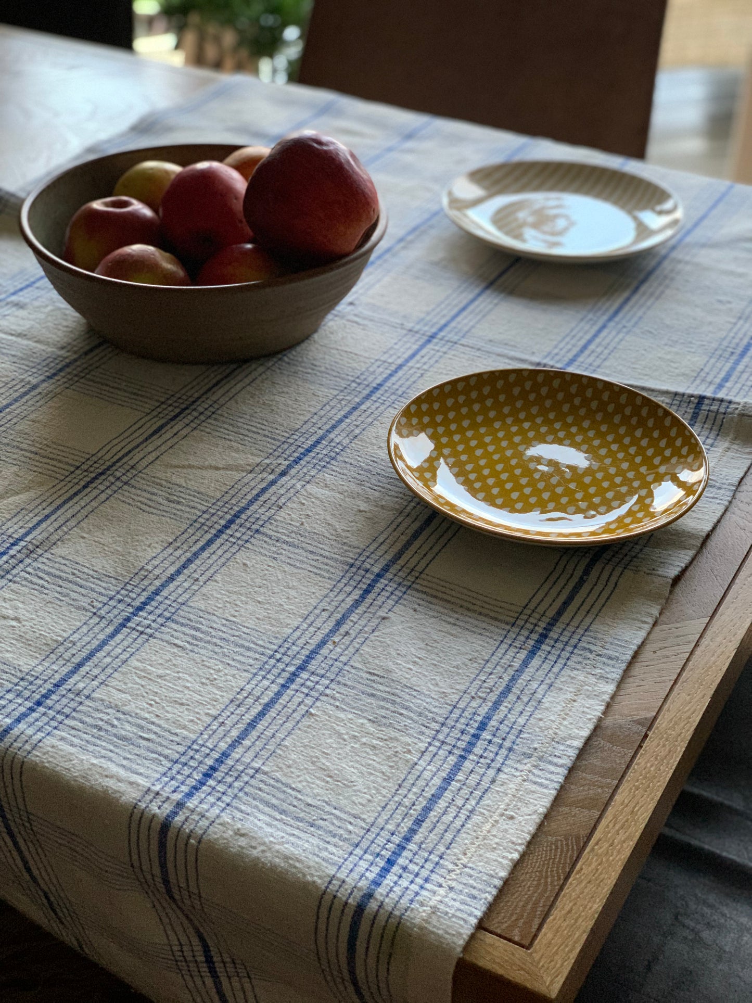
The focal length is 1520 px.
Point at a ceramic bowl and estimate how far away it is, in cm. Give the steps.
Position in the image: (175, 306)
Edge pixels: (21, 228), (319, 324)
Size in pixels = √((319 - 21)² + (324 - 228)²) = 313 px
Physical size ≈ 19.5 cm
Depth = focal length · physical size / size in pixels = 1520 · 19.5 / 313 = 94.7 cm
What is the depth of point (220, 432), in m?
0.920
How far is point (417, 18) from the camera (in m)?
1.567
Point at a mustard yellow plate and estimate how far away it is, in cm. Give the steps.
Position in the image: (547, 456)
Edge pixels: (391, 439), (707, 474)
Size in pixels = √((707 - 391)² + (474 - 439)²) = 318 px
Physical size ≈ 18.7 cm
Depth = focal length · physical size / size in pixels = 1520 · 18.7 / 318 = 89.4 cm
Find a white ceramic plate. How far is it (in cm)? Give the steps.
Position in the image: (563, 211)
Edge pixels: (443, 201), (680, 219)
Size in pixels = √((680 - 443)² + (219 - 201)²) = 238 px
Physical size ≈ 18.4 cm
Depth = focal length · physical size / size in pixels = 1520 · 18.4 / 238 = 117.5 cm
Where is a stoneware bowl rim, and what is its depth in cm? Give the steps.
Position in the image: (182, 290)
Edge pixels: (20, 224), (369, 254)
Size in pixels = √((369 - 20)² + (254 - 224)²) = 350 px
Physical size ≈ 21.5 cm
Depth = focal length · physical size / size in pixels = 1520 · 21.5 / 350 = 93.4 cm
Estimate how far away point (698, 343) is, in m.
1.013
